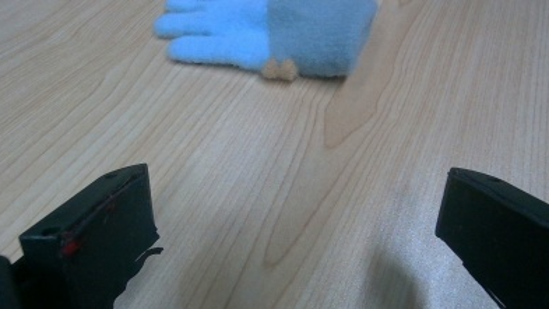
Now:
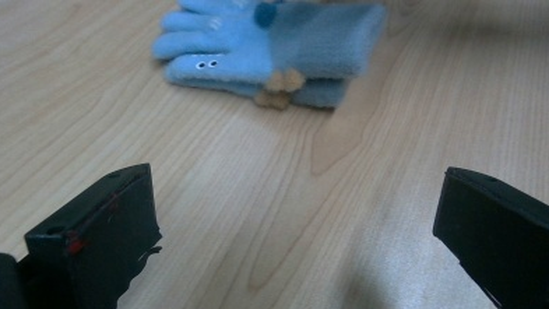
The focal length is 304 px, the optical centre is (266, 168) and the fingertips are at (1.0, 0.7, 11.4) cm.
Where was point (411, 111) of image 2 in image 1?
[428, 79]
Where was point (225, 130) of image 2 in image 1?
[233, 106]
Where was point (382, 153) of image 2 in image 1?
[398, 123]
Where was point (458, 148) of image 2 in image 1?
[481, 116]
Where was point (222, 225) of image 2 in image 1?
[234, 202]
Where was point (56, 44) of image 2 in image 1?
[56, 28]
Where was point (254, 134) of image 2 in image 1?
[264, 109]
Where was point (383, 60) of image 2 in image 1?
[395, 29]
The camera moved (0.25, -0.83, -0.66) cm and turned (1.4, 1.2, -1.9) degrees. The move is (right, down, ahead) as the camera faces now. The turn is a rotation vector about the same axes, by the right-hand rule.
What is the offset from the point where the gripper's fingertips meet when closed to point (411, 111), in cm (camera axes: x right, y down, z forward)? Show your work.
Same point in image 1: (428, 79)
Lens distortion: small
Without the rotation = (428, 79) rotated by (-1.4, -1.2, 1.9) degrees = (422, 93)
Shift in y = 93 − 111 = -18 px
Pixels from centre = 93 − 168 = -75 px
Depth = (focal length × move down − pixels from centre × move ahead) ÷ shift = (304 × (-0.83) − (-75) × (-0.66)) ÷ (-18) = (-252.32 − 49.5) ÷ (-18) = -301.82 ÷ (-18) = 16.8 cm
Right of the camera = (x − centre x) × depth ÷ focal length = (411 − 266) × 16.8 ÷ 304 = 8.0 cm
Down from the camera = (y − centre y) × depth ÷ focal length = (111 − 168) × 16.8 ÷ 304 = -3.1 cm
From the fingertips = (right, down, depth) − fingertips = (8.0, -3.1, 16.8) − (1.0, 0.7, 11.4) = (7.0, -3.8, 5.4) cm
If I closed now, would that point be between the fingertips? no
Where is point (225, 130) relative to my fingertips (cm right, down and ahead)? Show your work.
Same point in image 1: (233, 106)
Lens distortion: small
Without the rotation = (233, 106) rotated by (-1.4, -1.2, 1.9) degrees = (229, 112)
Shift in y = 112 − 130 = -18 px
Pixels from centre = 112 − 168 = -56 px
Depth = (focal length × move down − pixels from centre × move ahead) ÷ shift = (304 × (-0.83) − (-56) × (-0.66)) ÷ (-18) = (-252.32 − 36.96) ÷ (-18) = -289.28 ÷ (-18) = 16.1 cm
Right of the camera = (x − centre x) × depth ÷ focal length = (225 − 266) × 16.1 ÷ 304 = -2.2 cm
Down from the camera = (y − centre y) × depth ÷ focal length = (130 − 168) × 16.1 ÷ 304 = -2.0 cm
From the fingertips = (right, down, depth) − fingertips = (-2.2, -2.0, 16.1) − (1.0, 0.7, 11.4) = (-3.2, -2.7, 4.7) cm
If I closed now, would that point be between the fingertips? no
